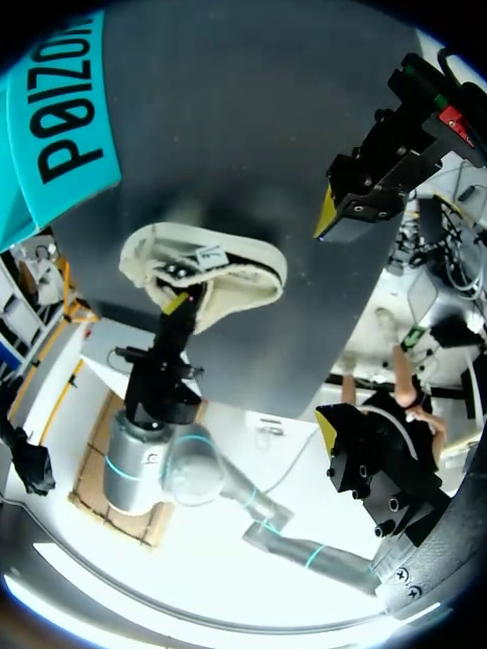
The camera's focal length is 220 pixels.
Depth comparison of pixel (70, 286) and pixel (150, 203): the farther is pixel (70, 286).
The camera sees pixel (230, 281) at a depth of 302 mm.
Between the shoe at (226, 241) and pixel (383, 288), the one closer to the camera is the shoe at (226, 241).
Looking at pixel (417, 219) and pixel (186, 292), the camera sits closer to pixel (186, 292).
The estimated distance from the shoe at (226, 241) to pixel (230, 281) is 57 mm.
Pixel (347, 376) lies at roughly 1417 mm from the camera.
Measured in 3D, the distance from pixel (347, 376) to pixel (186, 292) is 1456 mm.
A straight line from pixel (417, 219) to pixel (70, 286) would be 2914 mm long.
